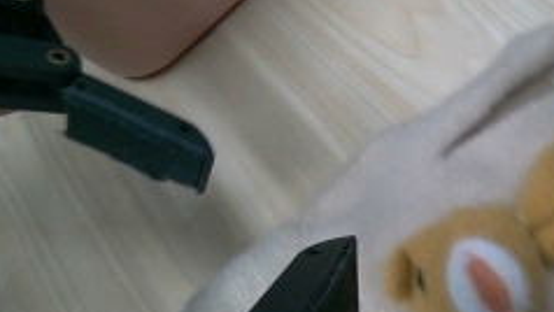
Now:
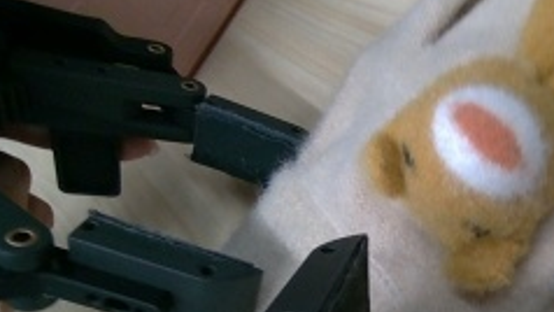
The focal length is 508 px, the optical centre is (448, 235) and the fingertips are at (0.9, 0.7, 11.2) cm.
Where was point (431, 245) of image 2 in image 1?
out of view
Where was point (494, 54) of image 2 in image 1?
[500, 202]
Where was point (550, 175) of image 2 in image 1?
out of view
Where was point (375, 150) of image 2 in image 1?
[394, 266]
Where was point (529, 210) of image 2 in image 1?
out of view
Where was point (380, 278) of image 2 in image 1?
out of view
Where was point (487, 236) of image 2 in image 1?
out of view
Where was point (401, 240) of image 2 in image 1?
out of view
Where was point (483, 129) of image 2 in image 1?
[489, 286]
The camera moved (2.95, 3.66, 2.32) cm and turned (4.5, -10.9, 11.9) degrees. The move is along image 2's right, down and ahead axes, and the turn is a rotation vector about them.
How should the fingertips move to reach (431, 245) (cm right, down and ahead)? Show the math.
Match in image 1: out of view, so can't triangulate
Depth by eye ≈ 11.4 cm
Right of the camera = (x − centre x) × depth / focal length = (431 − 448) × 11.4 / 508 = -0.4 cm
Down from the camera = (y − centre y) × depth / focal length = (245 − 235) × 11.4 / 508 = 0.2 cm
Offset = (right, down, depth) − fingertips = (-0.4, 0.2, 11.4) − (0.9, 0.7, 11.2) = (-1.3, -0.5, 0.2) cm
Between the fingers? yes
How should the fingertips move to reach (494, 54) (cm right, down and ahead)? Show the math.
Match in image 1: (500, 202)
Lens distortion: small
With the camera's turn undone = (500, 202) rotated by (-4.5, 10.9, -11.9) degrees = (596, 221)
Parallax in y = 221 − 54 = 167 px
Pixels from centre = 221 − 235 = -14 px
Depth = (focal length × move down − pixels from centre × move ahead) / parallax = (508 × 3.66 − (-14) × 2.32) / 167 = (1859.28 − (-32.48)) / 167 = 1891.76 / 167 = 11.3 cm
Right of the camera = (x − centre x) × depth / focal length = (494 − 448) × 11.3 / 508 = 1.0 cm
Down from the camera = (y − centre y) × depth / focal length = (54 − 235) × 11.3 / 508 = -4.0 cm
Offset = (right, down, depth) − fingertips = (1.0, -4.0, 11.3) − (0.9, 0.7, 11.2) = (0.1, -4.7, 0.1) cm
Between the fingers? no
